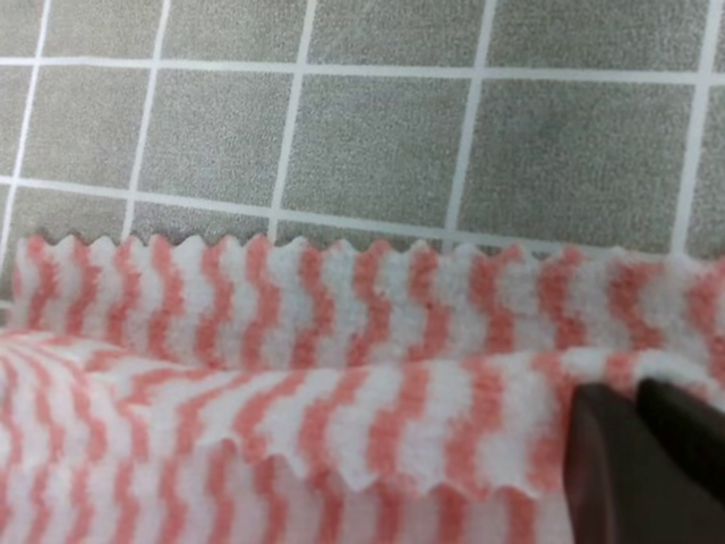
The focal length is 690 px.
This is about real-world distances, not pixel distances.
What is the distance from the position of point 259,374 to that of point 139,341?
0.04m

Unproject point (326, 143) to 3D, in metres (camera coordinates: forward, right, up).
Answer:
(0.172, -0.006, 0.037)

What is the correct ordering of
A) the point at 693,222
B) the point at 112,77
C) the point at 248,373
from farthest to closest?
the point at 112,77
the point at 248,373
the point at 693,222

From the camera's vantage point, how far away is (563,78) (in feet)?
0.49

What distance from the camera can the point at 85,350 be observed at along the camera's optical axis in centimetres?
18.1

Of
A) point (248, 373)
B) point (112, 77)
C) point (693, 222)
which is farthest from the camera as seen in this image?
point (112, 77)

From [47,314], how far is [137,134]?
5.7 cm

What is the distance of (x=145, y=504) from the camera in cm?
16.9

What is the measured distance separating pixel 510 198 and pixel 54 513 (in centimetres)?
14.0

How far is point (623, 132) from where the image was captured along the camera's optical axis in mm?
145

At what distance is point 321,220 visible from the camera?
0.560 feet

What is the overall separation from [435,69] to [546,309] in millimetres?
63

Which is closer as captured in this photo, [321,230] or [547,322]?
[547,322]

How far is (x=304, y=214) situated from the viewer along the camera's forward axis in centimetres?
17.3

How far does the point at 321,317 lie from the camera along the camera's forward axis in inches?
6.34

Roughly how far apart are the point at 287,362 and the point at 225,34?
91 mm

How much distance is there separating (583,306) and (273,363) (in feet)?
0.24

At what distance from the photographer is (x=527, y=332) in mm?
142

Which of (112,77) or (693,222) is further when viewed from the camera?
(112,77)

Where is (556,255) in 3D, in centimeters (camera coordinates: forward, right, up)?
(14.5, 4.3, 0.8)

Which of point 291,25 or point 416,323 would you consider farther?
point 291,25

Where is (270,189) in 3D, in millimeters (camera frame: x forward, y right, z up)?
(177, -21, 26)

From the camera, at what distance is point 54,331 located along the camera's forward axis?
19.3cm
